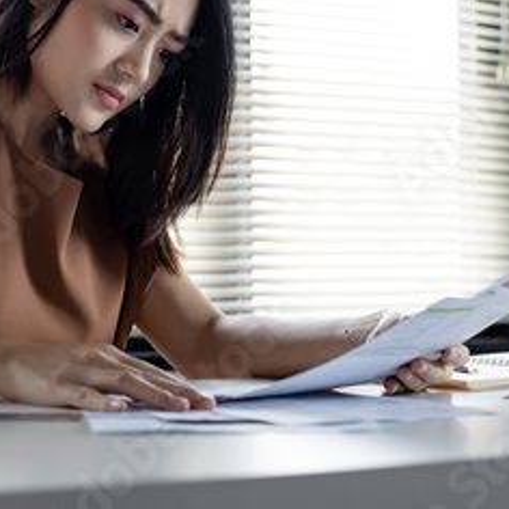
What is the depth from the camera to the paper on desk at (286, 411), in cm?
87.0
